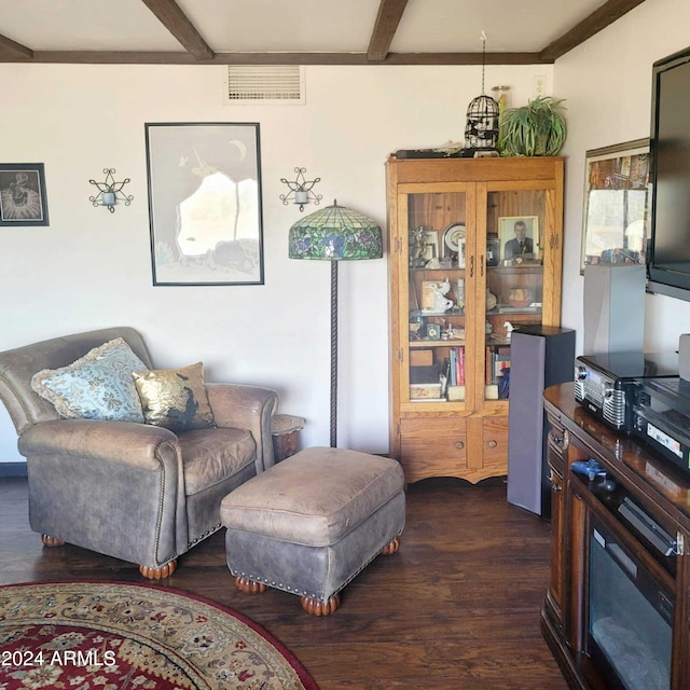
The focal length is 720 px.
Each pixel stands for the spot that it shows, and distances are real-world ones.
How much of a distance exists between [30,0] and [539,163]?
242 cm

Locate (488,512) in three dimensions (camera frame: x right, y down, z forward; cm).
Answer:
(71, 83, 357)

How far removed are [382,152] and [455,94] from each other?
510mm

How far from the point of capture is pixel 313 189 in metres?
4.02

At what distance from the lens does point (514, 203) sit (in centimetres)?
373

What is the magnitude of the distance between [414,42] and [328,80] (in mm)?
535

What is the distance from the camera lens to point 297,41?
11.9 ft

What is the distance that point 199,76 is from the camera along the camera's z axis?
391 cm

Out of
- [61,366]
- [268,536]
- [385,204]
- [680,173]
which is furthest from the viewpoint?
[385,204]

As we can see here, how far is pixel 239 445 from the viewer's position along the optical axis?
3.33 metres

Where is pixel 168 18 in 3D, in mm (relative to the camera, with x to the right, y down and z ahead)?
(-741, -1371, 3047)

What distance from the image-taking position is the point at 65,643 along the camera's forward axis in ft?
8.07

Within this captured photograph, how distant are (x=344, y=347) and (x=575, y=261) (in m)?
1.35

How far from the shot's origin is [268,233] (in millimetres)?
4047

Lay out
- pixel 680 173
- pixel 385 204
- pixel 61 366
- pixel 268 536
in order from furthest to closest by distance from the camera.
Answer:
pixel 385 204, pixel 61 366, pixel 268 536, pixel 680 173

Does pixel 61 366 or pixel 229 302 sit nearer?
pixel 61 366

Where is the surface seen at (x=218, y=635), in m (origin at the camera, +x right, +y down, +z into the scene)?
(-0.44, 1.01, 2.51)

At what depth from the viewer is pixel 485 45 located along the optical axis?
375 centimetres

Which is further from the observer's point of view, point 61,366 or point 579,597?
point 61,366

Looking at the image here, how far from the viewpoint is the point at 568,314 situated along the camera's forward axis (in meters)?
3.76

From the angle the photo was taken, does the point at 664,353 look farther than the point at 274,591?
No

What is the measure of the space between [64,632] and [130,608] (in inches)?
9.7

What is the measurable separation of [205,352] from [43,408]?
3.77 feet
